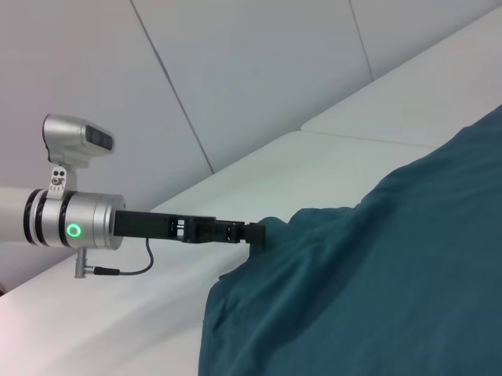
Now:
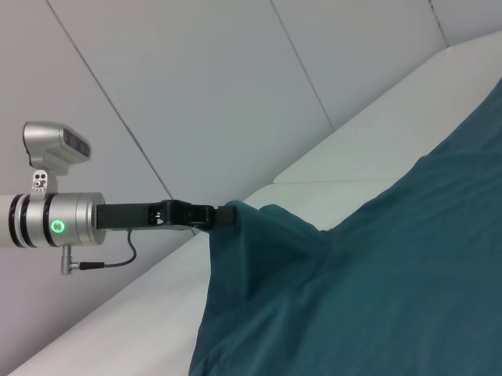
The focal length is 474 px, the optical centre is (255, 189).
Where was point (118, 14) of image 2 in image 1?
out of view
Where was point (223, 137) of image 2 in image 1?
[257, 75]
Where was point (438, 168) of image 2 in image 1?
[481, 141]
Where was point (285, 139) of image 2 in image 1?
[321, 84]
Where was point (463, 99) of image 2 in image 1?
out of view
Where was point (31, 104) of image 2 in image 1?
[63, 17]
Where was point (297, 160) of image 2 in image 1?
[330, 109]
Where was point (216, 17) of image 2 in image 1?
out of view
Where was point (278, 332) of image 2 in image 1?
[292, 293]
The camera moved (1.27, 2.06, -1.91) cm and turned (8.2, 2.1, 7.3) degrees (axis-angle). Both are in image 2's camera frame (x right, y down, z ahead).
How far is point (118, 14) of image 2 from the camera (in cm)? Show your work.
In image 1: out of view, so can't triangulate
Depth ~ 82.9 cm
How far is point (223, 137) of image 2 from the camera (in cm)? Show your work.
In image 1: (257, 75)
Lens distortion: small
Corrected for the turn = (257, 75) rotated by (-8.2, -2.1, -7.3) degrees = (230, 146)
Disparity in y = 146 - 137 = 9 px, too small to triangulate
Depth ~ 93.0 cm
